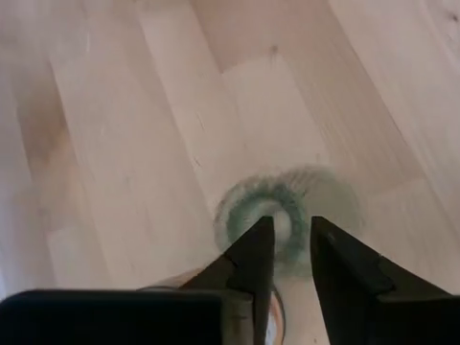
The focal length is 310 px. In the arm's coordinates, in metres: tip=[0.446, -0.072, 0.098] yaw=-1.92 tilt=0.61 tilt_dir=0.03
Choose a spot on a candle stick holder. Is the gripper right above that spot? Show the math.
Candle stick holder: at (287, 213)
Where the gripper would land: (315, 236)
Offset right in the picture ~ -0.018 m
Offset up in the picture ~ 0.016 m
Picture right, in the arm's axes = (cos(yaw), sin(yaw)) = (cos(-1.92), sin(-1.92)) = (-0.342, -0.940)
Picture up, in the arm's axes = (-sin(yaw), cos(yaw)) = (0.940, -0.342)
Move = offset right * picture right + offset up * picture up = -0.018 * (-0.342, -0.940) + 0.016 * (0.940, -0.342) = (0.021, 0.011) m
Target = tip + move = (0.446, -0.072) + (0.021, 0.011) = (0.467, -0.061) m
Distance to move = sqrt(0.021**2 + 0.011**2) = 0.024 m
Lined up (within 0.02 m)? 0.024 >= 0.02, so no
